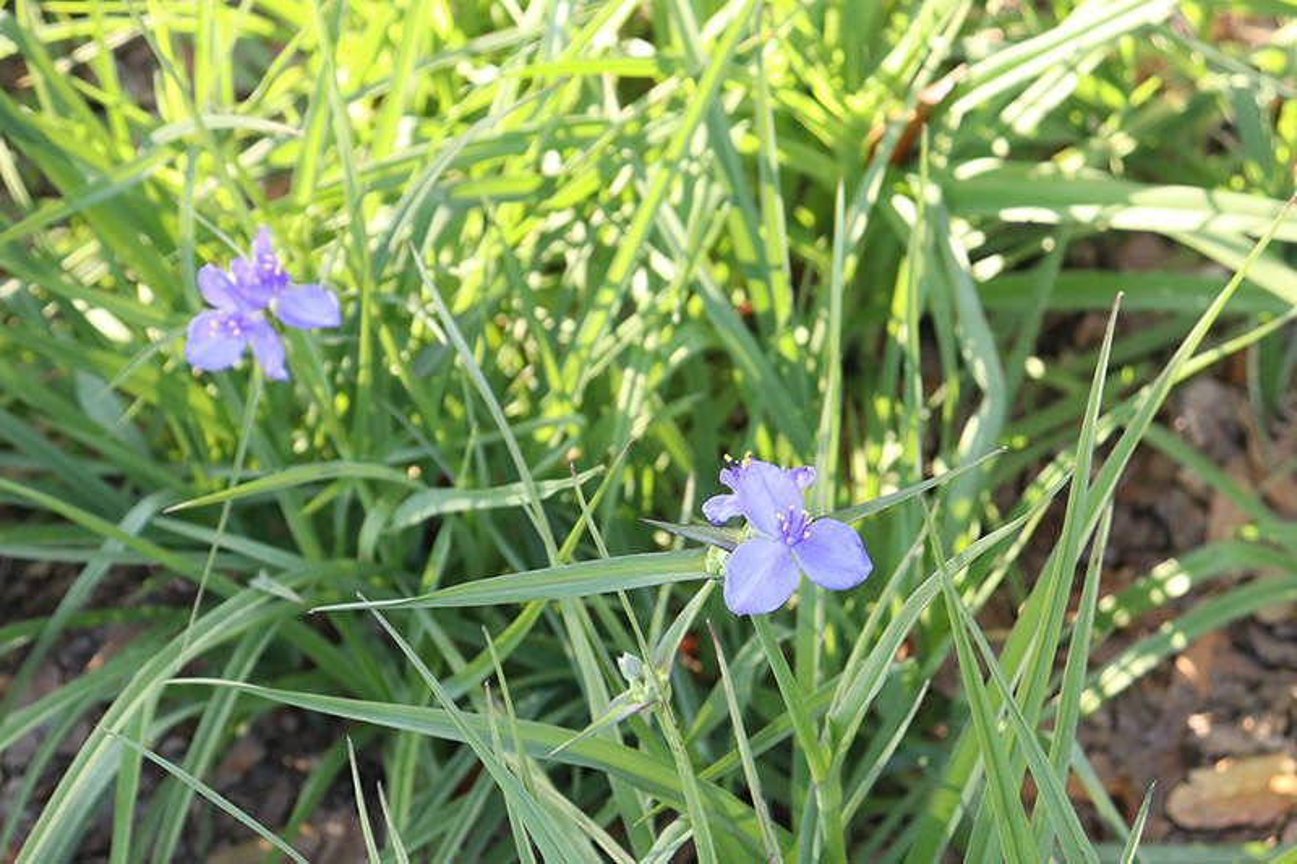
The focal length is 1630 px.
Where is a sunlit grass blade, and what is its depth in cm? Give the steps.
Position in the image: (556, 582)
Endpoints: (320, 611), (702, 563)
Span in the image = √((702 − 320)² + (611 − 563)²) = 385 px
True span ≈ 9.3 cm
Depth = focal length × true span / span in the image = 1630 × 9.3 / 385 = 39.4 cm
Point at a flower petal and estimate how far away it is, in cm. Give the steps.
Position in the image: (759, 577)
Endpoints: (736, 613), (780, 543)
Span in the image = √((780 − 736)² + (613 − 543)²) = 83 px
True span ≈ 1.8 cm
Depth = focal length × true span / span in the image = 1630 × 1.8 / 83 = 35.3 cm
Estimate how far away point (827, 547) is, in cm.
38.7
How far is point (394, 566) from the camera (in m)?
0.582
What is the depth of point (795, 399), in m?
0.595
